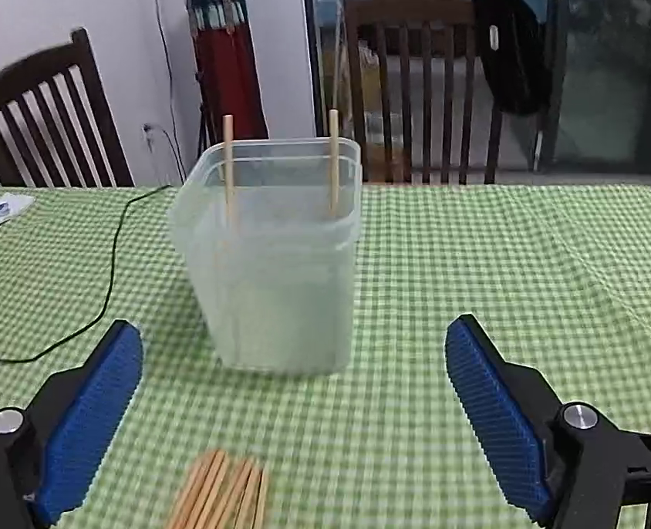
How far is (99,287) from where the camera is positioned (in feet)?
1.762

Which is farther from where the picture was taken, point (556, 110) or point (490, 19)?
point (556, 110)

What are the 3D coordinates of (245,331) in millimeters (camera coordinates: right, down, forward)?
(-70, 60, 418)

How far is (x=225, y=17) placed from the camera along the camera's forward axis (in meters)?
1.491

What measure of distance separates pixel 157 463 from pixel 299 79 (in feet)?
5.927

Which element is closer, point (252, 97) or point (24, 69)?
point (24, 69)

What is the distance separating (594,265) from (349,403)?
1.091ft

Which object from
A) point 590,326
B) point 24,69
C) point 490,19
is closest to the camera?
point 590,326

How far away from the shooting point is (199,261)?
1.213 feet

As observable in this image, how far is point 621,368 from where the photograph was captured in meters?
0.387

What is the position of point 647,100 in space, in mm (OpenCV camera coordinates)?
(1598, -727, 1834)

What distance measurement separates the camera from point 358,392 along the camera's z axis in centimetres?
41.1

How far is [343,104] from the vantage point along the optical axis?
2.292 meters

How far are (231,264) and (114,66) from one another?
139.9cm

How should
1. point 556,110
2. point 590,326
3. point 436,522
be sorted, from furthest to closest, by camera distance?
point 556,110, point 590,326, point 436,522

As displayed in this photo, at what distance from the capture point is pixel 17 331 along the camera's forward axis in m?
0.475

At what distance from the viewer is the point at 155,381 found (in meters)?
0.427

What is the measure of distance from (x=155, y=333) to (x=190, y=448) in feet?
0.496

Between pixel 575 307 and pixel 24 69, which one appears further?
pixel 24 69

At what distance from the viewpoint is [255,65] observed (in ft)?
5.578

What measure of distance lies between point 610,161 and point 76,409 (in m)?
2.554

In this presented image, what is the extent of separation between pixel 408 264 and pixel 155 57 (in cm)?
158.2

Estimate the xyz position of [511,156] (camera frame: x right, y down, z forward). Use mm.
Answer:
(954, -520, 2244)
